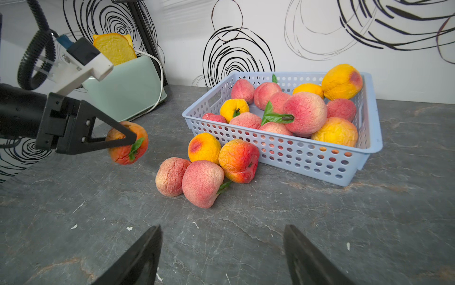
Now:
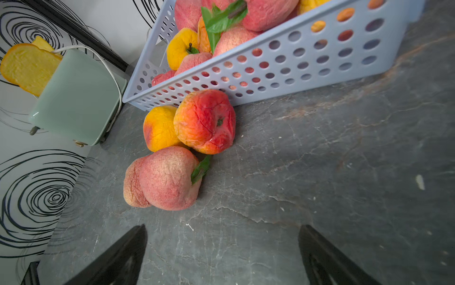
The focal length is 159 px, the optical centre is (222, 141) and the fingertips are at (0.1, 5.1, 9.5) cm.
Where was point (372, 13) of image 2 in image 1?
[345, 157]
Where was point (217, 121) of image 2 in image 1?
[249, 163]
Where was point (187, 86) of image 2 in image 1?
[237, 134]
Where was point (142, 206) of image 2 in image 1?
[165, 191]
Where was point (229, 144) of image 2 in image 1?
[247, 181]
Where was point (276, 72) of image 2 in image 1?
[293, 157]
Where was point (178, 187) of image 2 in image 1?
[214, 189]
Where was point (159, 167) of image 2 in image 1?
[208, 170]
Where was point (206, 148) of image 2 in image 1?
[236, 175]
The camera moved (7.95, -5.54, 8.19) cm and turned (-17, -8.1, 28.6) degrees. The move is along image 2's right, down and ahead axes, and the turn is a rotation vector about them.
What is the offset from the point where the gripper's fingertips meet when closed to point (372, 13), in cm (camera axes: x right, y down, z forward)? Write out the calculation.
Match in image 1: (345, 157)
Lens distortion: small, but non-square pixels can throw off triangulation
Depth by eye ~ 9.4 cm
Right of the camera ~ 8.9 cm
Down from the camera ~ -7.0 cm
From the fingertips = (right, down, depth) - fingertips = (8.9, -7.0, 9.4) - (0.1, 5.1, 9.5) = (8.8, -12.1, -0.1) cm
Would closing now pinch that exact spot? no
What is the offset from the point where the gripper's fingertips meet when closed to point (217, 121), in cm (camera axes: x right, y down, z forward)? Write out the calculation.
Match in image 1: (249, 163)
Lens distortion: small
Corrected for the turn = (249, 163) rotated by (17, 8.1, -28.6) degrees = (268, 95)
Parallax in x = 268 - 217 = 51 px
Pixels from centre = 268 - 222 = 46 px
Depth = (focal length * move right - pixels from centre * move ahead) / parallax = (159 * 7.95 - 46 * 8.19) / 51 = (1264.05 - 376.74) / 51 = 887.31 / 51 = 17.4 cm
Right of the camera ~ -0.6 cm
Down from the camera ~ -2.0 cm
From the fingertips = (right, down, depth) - fingertips = (-0.6, -2.0, 17.4) - (0.1, 5.1, 9.5) = (-0.7, -7.1, 7.9) cm
Would closing now pinch that exact spot? no
